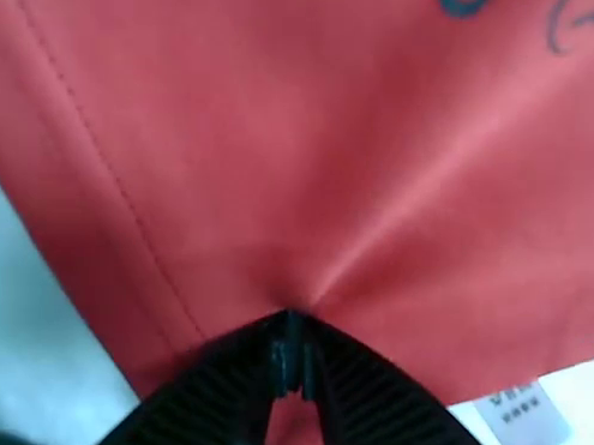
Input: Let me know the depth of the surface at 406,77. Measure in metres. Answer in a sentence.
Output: Measured from the camera, the surface at 406,77 is 0.109 m away.
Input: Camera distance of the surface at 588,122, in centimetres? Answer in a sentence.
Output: In this image, the depth of the surface at 588,122 is roughly 11.9 cm.
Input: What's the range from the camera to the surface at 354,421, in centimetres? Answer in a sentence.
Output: The estimated depth of the surface at 354,421 from the camera is 9.1 cm.
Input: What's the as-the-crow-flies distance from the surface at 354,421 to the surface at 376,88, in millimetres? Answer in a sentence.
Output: The segment joining the surface at 354,421 and the surface at 376,88 has a length of 64 mm.
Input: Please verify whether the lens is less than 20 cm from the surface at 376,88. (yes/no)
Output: Yes.
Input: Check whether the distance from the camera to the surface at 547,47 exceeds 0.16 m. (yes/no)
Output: No.
